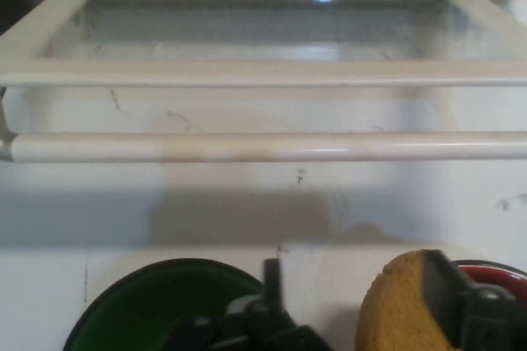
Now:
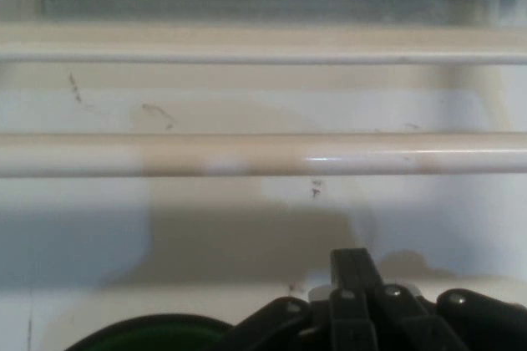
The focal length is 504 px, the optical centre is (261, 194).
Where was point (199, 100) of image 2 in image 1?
[210, 108]
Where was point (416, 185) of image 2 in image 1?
[378, 174]
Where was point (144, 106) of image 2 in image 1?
[168, 113]
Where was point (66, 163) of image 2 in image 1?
[121, 151]
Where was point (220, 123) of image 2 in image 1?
[226, 125]
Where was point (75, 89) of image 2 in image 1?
[115, 99]
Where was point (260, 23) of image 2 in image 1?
[260, 46]
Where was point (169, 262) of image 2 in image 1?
[187, 230]
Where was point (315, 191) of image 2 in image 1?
[299, 178]
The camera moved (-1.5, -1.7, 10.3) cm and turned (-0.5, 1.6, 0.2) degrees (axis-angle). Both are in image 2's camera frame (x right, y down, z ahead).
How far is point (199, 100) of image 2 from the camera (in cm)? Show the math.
Same point in image 1: (210, 108)
Lens distortion: small
Without the rotation = (210, 108) rotated by (0.5, -1.6, -0.2) degrees = (195, 103)
Disparity in x = 195 - 199 = -4 px, too small to triangulate
Depth by eye: about 37.5 cm
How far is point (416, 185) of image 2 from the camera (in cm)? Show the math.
Same point in image 1: (378, 174)
Lens distortion: small
Without the rotation = (378, 174) rotated by (0.5, -1.6, -0.2) degrees = (363, 169)
Disparity in x = 363 - 416 = -53 px
Pixels from centre = 363 - 261 = 102 px
Depth = (focal length * move right - pixels from centre * move ahead) / disparity = (504 * (-1.5) - 102 * 10.3) / (-53) = (-756 - 1050.6) / (-53) = -1806.6 / (-53) = 34.1 cm
